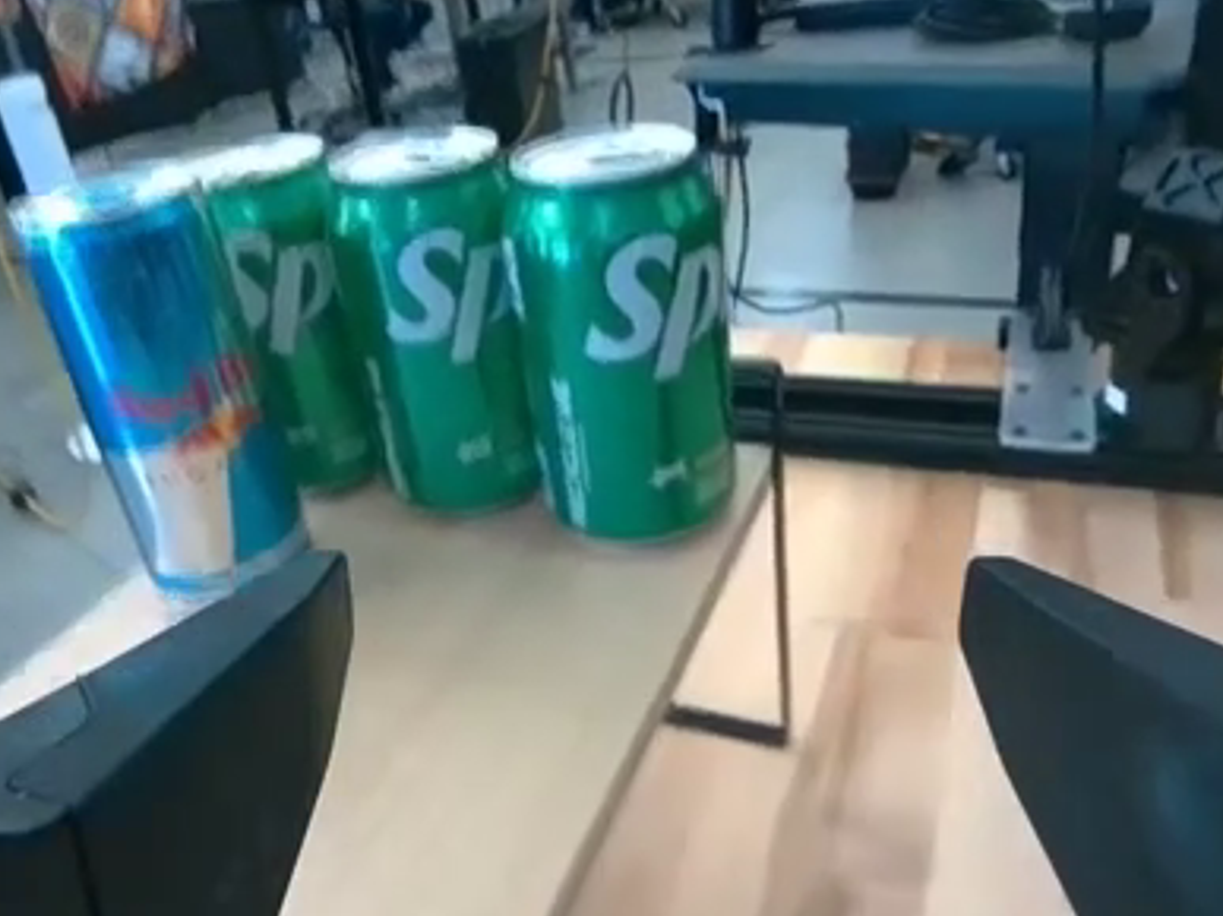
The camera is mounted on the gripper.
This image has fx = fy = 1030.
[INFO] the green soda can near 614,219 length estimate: 12.6 cm.
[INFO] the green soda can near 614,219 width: 6.0 cm.
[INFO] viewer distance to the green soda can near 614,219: 27.9 cm.
